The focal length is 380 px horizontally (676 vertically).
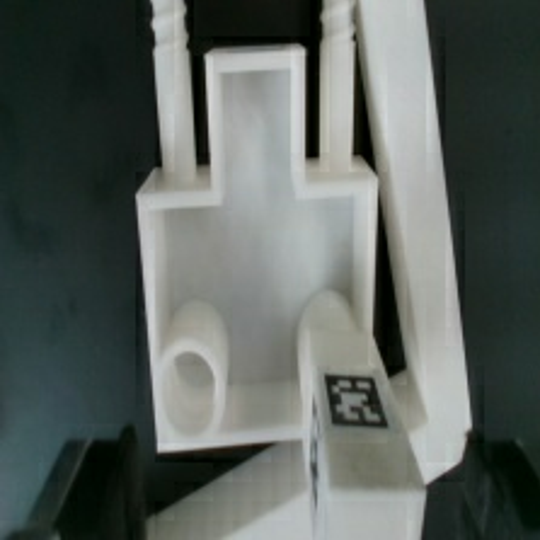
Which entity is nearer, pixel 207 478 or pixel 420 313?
pixel 420 313

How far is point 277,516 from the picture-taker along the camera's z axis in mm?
194

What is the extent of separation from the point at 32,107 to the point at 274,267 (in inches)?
4.77

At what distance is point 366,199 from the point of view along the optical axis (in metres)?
0.170

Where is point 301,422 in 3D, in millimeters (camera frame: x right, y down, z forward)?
(16, 42, 188)

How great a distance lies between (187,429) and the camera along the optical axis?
183 mm

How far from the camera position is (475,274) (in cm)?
20.2

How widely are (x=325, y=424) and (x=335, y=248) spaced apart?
7.2 centimetres

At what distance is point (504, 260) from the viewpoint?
201 mm

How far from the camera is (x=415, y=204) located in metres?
0.164

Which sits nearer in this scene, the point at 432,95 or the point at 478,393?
the point at 432,95

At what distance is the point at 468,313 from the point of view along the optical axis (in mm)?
207

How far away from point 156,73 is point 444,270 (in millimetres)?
134

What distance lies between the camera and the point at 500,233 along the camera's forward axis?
0.651ft

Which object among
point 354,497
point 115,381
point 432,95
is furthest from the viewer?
point 115,381

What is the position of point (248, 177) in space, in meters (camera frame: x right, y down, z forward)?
(-0.011, -0.025, 0.187)

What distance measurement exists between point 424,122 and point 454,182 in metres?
0.047

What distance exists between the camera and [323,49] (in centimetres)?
16.3

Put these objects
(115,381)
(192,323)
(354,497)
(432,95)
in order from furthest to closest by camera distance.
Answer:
(115,381), (192,323), (432,95), (354,497)

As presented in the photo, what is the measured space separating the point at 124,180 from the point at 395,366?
0.151 m

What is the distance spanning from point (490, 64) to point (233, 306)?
0.142 metres

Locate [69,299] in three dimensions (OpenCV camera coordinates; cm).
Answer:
(-10.3, 0.8, 19.8)

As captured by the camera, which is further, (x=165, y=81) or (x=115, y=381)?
(x=115, y=381)
